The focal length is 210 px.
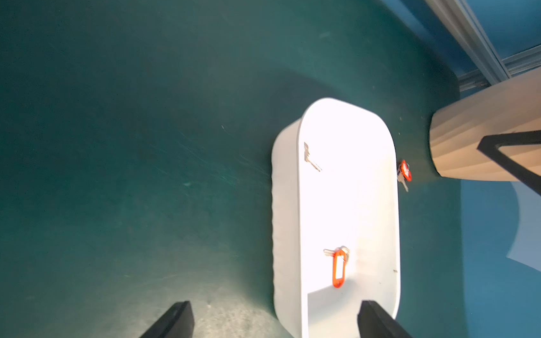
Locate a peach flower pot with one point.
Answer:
(485,117)

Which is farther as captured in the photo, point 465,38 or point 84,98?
point 465,38

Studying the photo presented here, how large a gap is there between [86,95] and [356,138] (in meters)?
0.27

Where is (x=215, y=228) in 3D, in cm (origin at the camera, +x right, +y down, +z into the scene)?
(-5.3, 5.4, 20.6)

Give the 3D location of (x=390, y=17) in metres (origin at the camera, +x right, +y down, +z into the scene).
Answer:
(0.223, -0.263, 0.400)

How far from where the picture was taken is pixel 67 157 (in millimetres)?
156

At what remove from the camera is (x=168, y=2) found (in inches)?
7.80

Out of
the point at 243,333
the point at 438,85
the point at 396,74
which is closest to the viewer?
the point at 243,333

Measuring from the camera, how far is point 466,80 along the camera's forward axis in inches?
22.32

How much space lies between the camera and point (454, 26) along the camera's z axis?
0.38 meters

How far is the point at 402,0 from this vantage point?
1.265ft

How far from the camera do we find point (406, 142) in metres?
0.41

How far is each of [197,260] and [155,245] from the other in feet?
0.13

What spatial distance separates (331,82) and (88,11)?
261mm

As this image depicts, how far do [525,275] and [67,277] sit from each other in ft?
2.70

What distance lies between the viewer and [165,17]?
0.645 feet

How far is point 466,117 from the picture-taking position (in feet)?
1.37

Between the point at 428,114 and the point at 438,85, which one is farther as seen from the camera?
the point at 438,85
